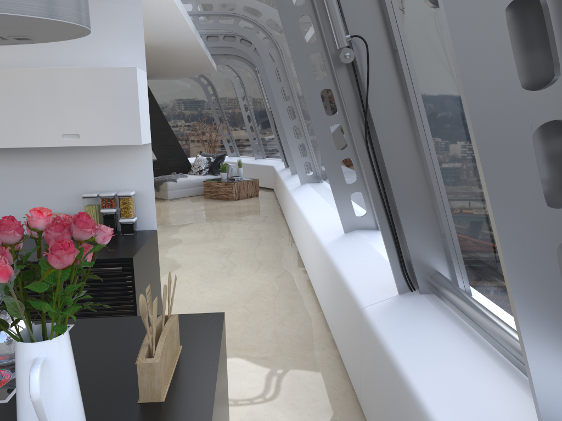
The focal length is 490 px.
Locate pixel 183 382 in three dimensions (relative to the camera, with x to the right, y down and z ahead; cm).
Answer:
(-30, 53, 150)

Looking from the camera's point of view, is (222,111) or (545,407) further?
(222,111)

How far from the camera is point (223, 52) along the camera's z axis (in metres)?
10.0

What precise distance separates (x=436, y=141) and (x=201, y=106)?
1235 cm

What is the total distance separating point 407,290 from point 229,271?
10.4ft

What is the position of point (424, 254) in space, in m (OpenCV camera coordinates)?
(0.75, 0.23, 2.54)

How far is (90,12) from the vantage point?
3463 millimetres

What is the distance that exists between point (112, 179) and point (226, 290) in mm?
1769

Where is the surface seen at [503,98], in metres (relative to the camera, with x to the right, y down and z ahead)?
(0.52, -0.26, 1.14)

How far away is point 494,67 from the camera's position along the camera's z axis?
3.70 feet

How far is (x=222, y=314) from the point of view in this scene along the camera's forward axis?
2031mm

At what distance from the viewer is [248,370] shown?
3295 millimetres

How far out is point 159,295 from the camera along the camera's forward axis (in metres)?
3.79

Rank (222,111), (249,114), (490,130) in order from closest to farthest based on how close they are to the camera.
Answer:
(490,130), (249,114), (222,111)

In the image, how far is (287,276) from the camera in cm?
531

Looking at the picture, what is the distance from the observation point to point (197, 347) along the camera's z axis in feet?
5.69

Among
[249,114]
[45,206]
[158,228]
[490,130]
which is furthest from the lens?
[249,114]

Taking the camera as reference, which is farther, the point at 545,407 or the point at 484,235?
the point at 484,235

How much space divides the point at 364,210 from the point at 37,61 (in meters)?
3.00

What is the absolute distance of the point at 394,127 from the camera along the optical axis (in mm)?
2413

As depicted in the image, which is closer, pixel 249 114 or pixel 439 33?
pixel 439 33

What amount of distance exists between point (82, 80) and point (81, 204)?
0.96m

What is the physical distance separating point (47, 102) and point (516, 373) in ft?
10.2
